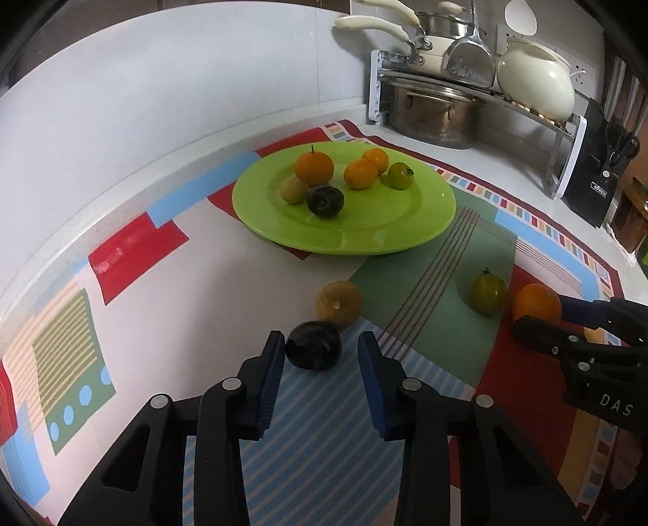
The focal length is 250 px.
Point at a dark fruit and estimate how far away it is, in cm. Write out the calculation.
Position in the image: (314, 346)
Edges: (313, 321), (313, 370)
Span in pixels = 370 - 321 = 49 px
Real span: about 2.5 cm
Distance from the camera = focal length * real span / span in pixels = 250 * 2.5 / 49 = 12.8 cm
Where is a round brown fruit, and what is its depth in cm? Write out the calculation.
Position in the image: (338, 304)
Edges: (319, 293), (360, 313)
Span in pixels = sqrt((360 - 319)^2 + (313 - 293)^2) = 46 px
Real span: about 2.6 cm
Distance from the camera = focal length * real span / span in pixels = 250 * 2.6 / 46 = 14.1 cm
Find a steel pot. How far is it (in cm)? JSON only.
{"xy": [440, 115], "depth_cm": 33.0}
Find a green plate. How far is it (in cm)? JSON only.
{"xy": [379, 219], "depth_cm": 21.2}
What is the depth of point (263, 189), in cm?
23.3
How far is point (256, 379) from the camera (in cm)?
8.2
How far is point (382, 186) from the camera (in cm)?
25.0
